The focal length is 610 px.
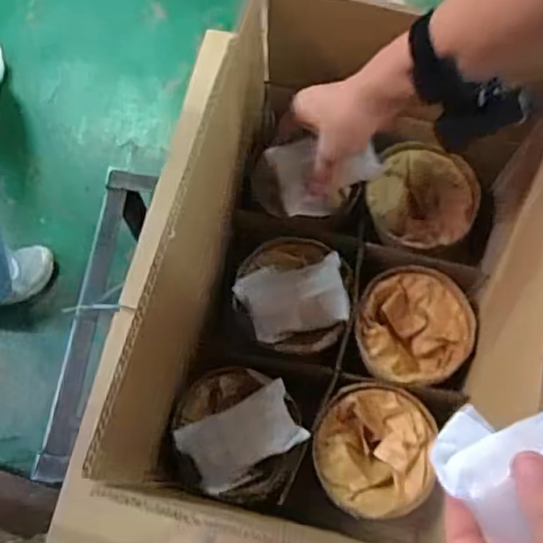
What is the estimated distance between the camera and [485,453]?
31.7 centimetres

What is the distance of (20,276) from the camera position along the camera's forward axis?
1.279 meters

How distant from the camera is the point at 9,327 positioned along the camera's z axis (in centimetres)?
130.8

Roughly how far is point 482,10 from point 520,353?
0.925 feet

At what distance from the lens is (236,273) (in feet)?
1.967

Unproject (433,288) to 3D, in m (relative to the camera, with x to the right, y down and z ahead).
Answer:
(0.164, 0.018, 0.606)

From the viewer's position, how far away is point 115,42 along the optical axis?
5.030 ft

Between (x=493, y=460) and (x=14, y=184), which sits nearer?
(x=493, y=460)

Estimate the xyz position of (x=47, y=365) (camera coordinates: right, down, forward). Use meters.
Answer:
(-0.473, 0.200, 1.306)

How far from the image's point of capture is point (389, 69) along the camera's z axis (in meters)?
0.449

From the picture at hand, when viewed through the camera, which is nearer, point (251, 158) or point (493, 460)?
point (493, 460)

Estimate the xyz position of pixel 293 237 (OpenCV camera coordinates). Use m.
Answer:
(0.023, -0.034, 0.612)

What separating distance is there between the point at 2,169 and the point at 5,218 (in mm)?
125

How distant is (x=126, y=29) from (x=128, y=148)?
1.179ft

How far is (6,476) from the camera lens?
39.84 inches

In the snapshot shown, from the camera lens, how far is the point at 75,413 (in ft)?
3.239

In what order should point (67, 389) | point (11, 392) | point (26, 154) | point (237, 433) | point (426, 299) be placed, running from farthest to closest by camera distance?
point (26, 154) → point (11, 392) → point (67, 389) → point (426, 299) → point (237, 433)

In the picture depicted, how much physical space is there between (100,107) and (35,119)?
0.501 feet

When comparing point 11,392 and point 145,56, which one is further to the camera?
point 145,56

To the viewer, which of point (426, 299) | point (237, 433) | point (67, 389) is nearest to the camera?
point (237, 433)

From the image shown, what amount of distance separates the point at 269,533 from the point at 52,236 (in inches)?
43.10

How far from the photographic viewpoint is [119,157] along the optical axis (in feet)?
4.460

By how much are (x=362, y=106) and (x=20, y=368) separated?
1.060m
